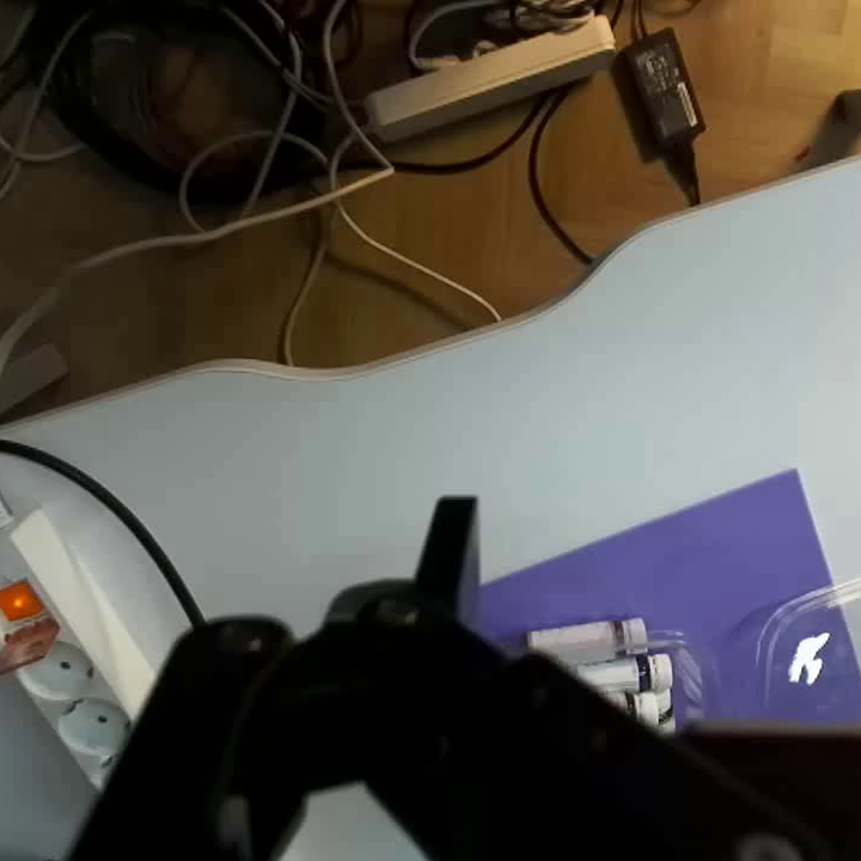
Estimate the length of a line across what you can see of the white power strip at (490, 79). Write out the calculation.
Actual span ≈ 31.0 cm
Opposite edges: (370, 120), (614, 38)
Span in the image = √((614 - 370)² + (120 - 38)²) = 257 px
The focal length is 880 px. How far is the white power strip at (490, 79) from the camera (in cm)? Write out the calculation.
Distance = focal length × actual span / span in the image = 880 × 31.0 / 257 = 106.1 cm
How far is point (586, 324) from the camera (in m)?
0.51
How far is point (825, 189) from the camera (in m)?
0.50
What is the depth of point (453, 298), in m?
1.19
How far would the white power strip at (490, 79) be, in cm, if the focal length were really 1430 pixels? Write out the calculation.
Distance = focal length × actual span / span in the image = 1430 × 31.0 / 257 = 172.5 cm
